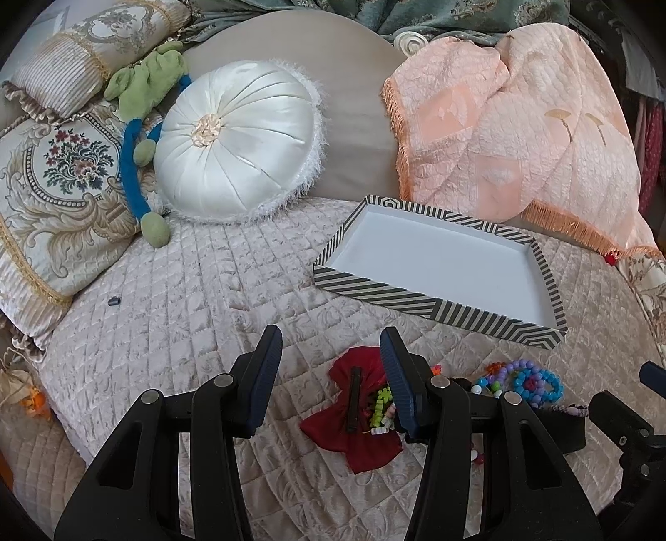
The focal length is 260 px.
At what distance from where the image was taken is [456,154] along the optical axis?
415 mm

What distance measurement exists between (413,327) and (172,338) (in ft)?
0.918

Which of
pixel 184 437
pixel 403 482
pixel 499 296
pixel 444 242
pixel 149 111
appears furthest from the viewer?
pixel 149 111

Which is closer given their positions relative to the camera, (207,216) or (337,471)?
(337,471)

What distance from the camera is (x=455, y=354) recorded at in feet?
0.784

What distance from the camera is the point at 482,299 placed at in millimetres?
295

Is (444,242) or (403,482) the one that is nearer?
(403,482)

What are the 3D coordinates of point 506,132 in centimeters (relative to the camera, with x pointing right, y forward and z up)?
(36.1, 37.4, 28.6)

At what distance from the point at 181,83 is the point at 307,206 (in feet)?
1.792

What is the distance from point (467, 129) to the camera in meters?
0.389

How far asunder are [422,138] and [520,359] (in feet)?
1.313

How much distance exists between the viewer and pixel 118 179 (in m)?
0.379

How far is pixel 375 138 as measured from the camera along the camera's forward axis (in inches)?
19.15

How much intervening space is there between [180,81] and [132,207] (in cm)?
41.1

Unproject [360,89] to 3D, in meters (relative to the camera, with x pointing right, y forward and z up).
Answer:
(0.066, 0.444, 0.390)

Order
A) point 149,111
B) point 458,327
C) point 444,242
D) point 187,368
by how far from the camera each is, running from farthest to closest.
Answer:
point 149,111
point 444,242
point 458,327
point 187,368

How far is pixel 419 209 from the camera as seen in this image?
0.434 metres

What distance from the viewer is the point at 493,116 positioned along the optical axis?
377mm

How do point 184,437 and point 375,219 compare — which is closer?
point 184,437

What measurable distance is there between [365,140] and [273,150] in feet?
0.688

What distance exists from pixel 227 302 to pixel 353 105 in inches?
18.15

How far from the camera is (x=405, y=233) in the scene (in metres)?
0.416

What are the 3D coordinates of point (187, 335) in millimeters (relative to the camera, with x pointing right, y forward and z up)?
(-165, 261, -73)
